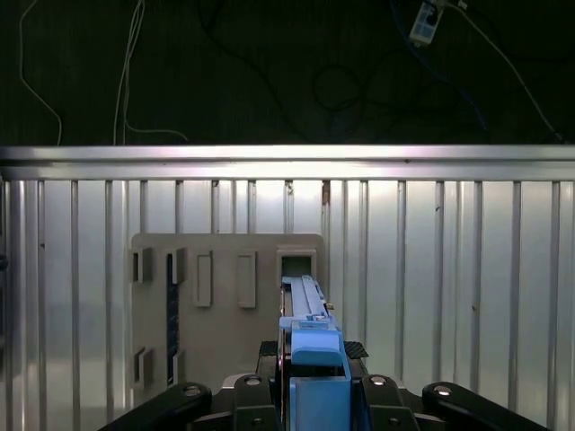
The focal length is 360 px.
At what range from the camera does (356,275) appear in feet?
1.25

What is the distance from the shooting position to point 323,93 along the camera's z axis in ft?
3.93

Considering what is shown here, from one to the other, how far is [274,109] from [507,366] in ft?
3.36

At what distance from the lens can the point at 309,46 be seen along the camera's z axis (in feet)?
3.93

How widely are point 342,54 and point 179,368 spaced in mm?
1132

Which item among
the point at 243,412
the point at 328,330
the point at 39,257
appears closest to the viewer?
the point at 243,412

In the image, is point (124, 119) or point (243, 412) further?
point (124, 119)

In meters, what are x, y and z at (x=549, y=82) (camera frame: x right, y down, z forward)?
(0.871, -0.459, 1.164)

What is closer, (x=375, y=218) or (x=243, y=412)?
(x=243, y=412)

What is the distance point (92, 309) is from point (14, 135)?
1.23 metres

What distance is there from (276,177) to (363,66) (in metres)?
0.97

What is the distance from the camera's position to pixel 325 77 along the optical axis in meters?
1.20

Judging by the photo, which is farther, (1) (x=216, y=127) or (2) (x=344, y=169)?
(1) (x=216, y=127)

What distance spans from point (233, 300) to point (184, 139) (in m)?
0.97

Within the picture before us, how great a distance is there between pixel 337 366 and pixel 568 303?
0.37 metres

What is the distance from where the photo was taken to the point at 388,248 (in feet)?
1.25

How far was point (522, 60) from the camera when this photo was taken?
1167 millimetres

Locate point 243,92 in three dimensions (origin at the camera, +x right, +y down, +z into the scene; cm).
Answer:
(-14.4, -43.7, 121.3)

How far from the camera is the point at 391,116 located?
118.8 cm

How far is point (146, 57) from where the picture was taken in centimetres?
123.5

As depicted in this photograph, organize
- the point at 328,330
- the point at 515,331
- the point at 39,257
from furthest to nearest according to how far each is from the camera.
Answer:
the point at 39,257 > the point at 515,331 > the point at 328,330

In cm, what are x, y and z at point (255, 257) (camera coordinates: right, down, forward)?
(-3.1, 3.8, 37.0)

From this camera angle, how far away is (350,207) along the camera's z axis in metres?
0.38
